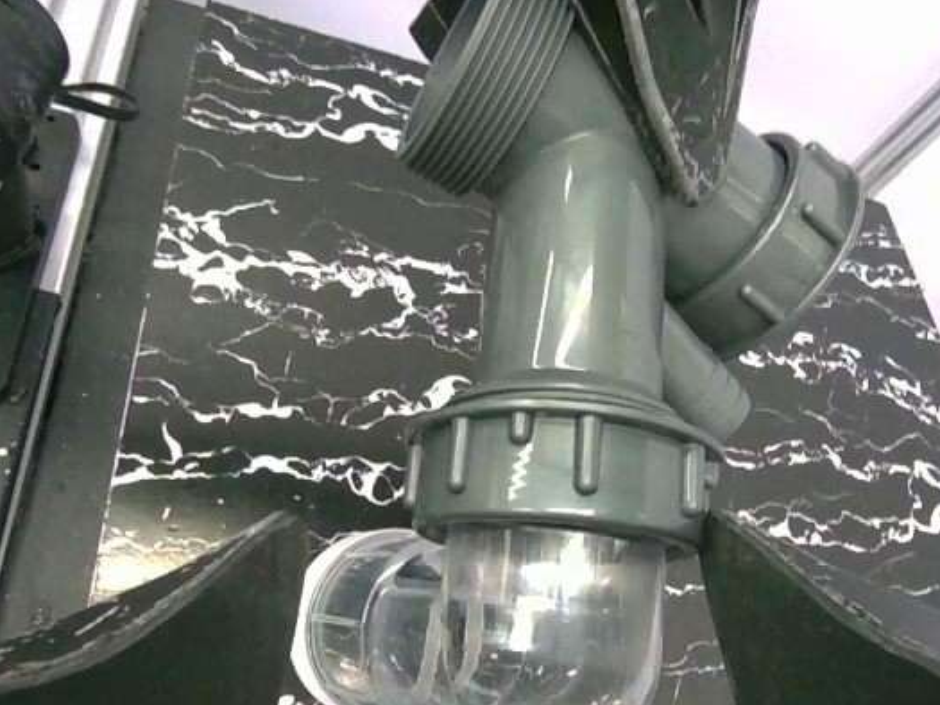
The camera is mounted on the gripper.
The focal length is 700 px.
> How far should the end effector advance along its axis to be level with the grey fitting at pixel (754, 253)? (Unit: mm) Use a full sentence.
The gripper's remaining advance to be level with the grey fitting at pixel (754, 253) is 62 mm.
> how much do we shift the wrist sideways to center the fingers on the grey fitting at pixel (754, 253)
(Unit: mm) Use a full sentence.
The sideways correction needed to align the end effector with the grey fitting at pixel (754, 253) is 63 mm right.
